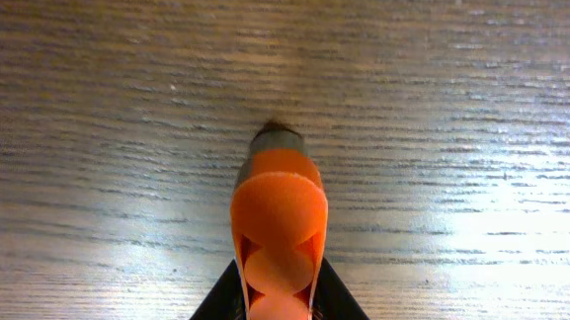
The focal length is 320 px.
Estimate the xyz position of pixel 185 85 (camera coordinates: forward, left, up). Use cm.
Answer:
(7.1, 2.2, 1.7)

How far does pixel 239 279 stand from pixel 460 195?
60mm

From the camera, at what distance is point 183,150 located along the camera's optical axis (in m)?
0.078

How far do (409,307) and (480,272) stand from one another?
0.97 inches

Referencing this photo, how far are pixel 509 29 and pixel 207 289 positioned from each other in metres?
0.104

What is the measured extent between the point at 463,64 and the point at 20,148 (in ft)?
0.349

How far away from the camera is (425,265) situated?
9.5 cm

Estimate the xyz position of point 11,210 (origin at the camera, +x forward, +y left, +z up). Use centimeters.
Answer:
(8.8, 7.6, -1.4)

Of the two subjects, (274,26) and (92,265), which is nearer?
(274,26)

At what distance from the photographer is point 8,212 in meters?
0.088

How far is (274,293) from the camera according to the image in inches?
2.73

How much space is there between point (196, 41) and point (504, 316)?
125 mm

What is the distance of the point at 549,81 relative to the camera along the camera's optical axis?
2.74 inches

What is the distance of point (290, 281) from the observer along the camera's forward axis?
0.066 meters

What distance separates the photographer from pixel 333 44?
67 millimetres

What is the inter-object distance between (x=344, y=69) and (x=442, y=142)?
0.099 feet

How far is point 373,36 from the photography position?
6.6 cm

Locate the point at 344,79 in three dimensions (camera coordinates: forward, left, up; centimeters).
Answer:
(7.0, -1.3, 1.8)

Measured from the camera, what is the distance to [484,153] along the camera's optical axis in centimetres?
7.8

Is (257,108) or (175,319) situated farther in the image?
(175,319)
